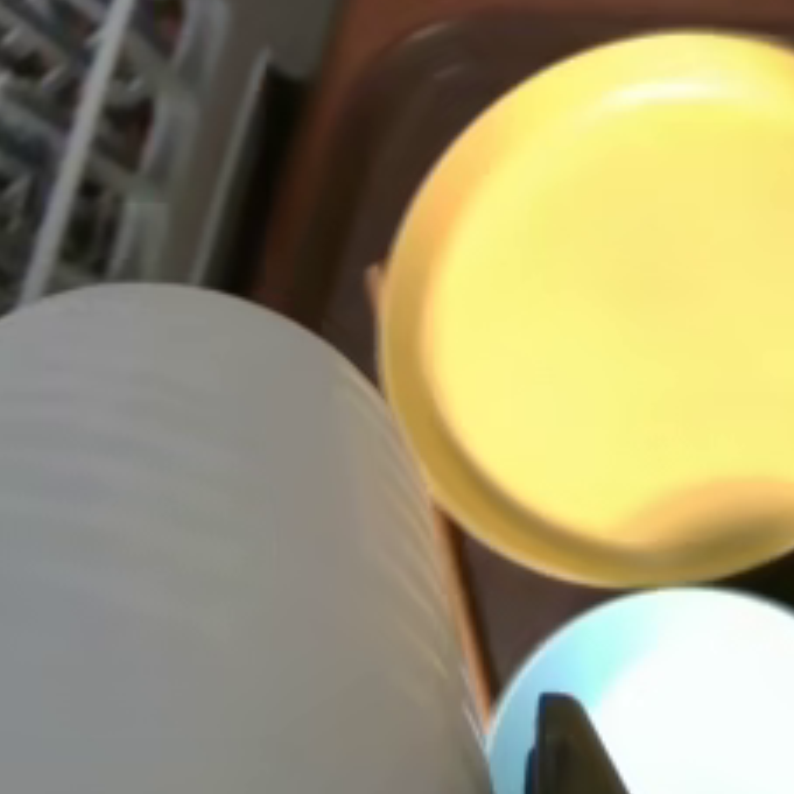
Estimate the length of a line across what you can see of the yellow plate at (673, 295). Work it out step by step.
Physical size ≈ 18.3 cm
Opposite edges: (550, 68), (790, 546)
Apparent size = √((790 − 550)² + (546 − 68)²) = 535 px
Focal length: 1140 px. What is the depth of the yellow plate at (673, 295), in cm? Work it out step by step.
Distance from the camera = focal length × physical size / apparent size = 1140 × 18.3 / 535 = 39.0 cm
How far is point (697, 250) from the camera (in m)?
0.379
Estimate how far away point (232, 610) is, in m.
0.077
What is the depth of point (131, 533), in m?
0.080
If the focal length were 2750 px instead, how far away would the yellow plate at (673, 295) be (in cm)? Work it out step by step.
Distance from the camera = focal length × physical size / apparent size = 2750 × 18.3 / 535 = 94.1 cm
